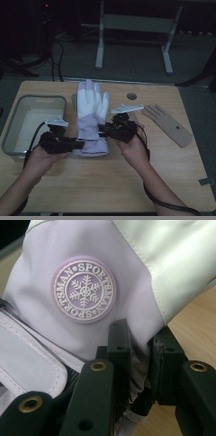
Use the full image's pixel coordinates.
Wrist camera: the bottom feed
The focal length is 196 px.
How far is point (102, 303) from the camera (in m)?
0.09
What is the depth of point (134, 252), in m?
0.09
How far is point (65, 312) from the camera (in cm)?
8.8
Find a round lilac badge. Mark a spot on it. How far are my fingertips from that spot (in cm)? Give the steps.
Where the fingertips would meet: at (133, 339), depth ≈ 11.2 cm
Round lilac badge: at (84, 288), depth ≈ 8.9 cm
Forward = object depth - fingertip depth = 8.9 - 11.2 = -2.3 cm
Right of the fingertips ≈ -2.4 cm
Down from the fingertips ≈ -2.4 cm
Straight-line distance = sqrt(forward^2 + right^2 + down^2) = sqrt((-2.3)^2 + (-2.4)^2 + (-2.4)^2) = 4.1 cm
